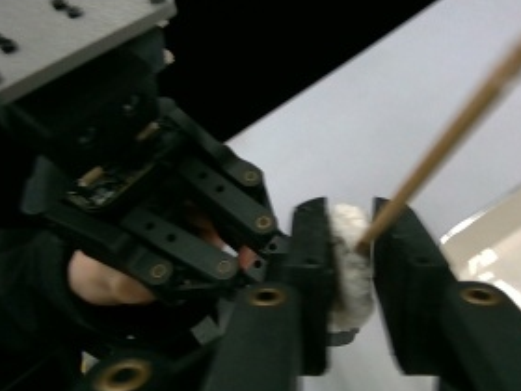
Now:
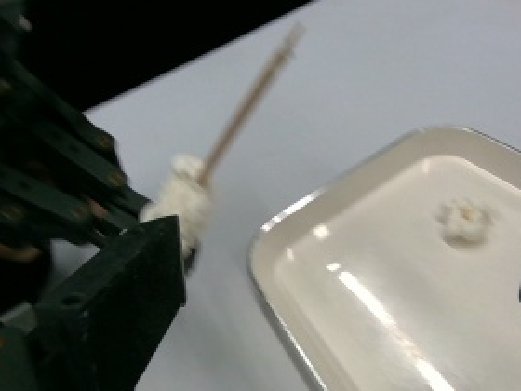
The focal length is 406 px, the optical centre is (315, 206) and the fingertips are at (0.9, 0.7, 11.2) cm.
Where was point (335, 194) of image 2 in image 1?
[514, 206]
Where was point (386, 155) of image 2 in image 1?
out of view
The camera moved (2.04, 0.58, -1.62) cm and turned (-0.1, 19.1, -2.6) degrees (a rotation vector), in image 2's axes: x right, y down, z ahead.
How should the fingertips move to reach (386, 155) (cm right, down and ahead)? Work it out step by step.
Match in image 1: out of view, so can't triangulate
Depth by eye: about 24.2 cm
Right of the camera = (x - centre x) * depth / focal length = (386 - 315) * 24.2 / 406 = 4.2 cm
Down from the camera = (y - centre y) * depth / focal length = (155 - 206) * 24.2 / 406 = -3.0 cm
Offset = (right, down, depth) - fingertips = (4.2, -3.0, 24.2) - (0.9, 0.7, 11.2) = (3.3, -3.7, 13.0) cm
Would closing now pinch that exact spot? no
